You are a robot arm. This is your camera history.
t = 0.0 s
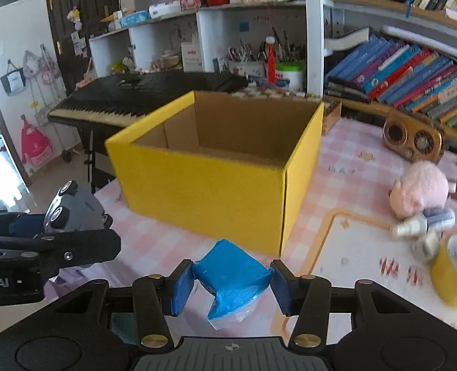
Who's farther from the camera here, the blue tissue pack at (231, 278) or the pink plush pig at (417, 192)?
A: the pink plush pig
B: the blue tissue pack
A
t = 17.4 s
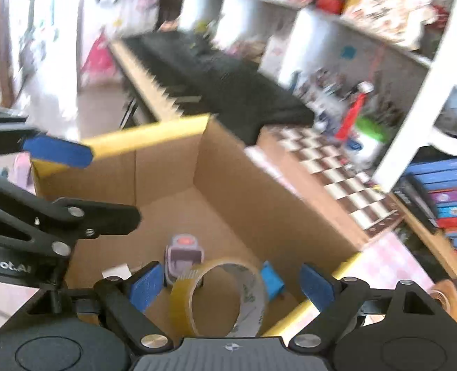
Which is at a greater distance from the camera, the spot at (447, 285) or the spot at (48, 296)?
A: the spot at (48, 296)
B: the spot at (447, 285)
B
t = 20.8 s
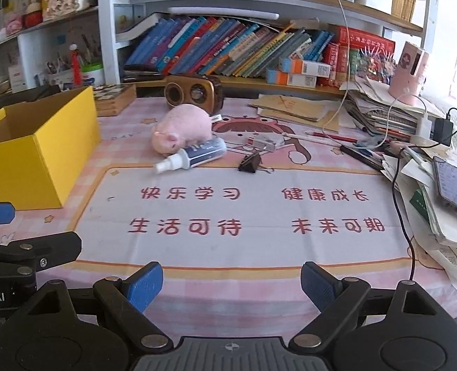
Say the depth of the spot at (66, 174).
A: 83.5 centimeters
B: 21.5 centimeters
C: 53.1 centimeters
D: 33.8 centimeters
D
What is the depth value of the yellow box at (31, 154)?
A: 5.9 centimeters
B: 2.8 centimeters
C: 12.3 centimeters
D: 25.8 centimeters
D
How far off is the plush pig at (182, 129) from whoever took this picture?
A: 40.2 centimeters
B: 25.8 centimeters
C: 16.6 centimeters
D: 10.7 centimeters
A
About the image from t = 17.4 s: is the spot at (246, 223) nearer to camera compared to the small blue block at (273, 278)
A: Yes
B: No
B
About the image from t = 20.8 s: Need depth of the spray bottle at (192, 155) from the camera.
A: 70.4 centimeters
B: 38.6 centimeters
B
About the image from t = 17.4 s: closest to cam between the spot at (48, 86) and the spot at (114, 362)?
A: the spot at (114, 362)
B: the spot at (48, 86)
A
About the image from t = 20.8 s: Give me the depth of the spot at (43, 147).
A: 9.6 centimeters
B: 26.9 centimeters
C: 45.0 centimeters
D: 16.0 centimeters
B
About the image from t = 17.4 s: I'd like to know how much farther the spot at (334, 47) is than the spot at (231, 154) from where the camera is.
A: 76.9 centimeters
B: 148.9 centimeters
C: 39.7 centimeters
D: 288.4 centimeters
C
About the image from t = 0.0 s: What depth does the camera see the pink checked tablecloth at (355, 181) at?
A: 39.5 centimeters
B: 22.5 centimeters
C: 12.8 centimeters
A
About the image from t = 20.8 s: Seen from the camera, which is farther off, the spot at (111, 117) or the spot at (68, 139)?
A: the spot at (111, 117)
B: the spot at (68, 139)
A
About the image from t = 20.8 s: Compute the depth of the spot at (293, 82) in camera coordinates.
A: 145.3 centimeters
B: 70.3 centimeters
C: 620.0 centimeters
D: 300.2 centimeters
B
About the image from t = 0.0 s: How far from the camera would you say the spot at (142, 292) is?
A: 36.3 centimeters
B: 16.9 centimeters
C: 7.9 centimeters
C
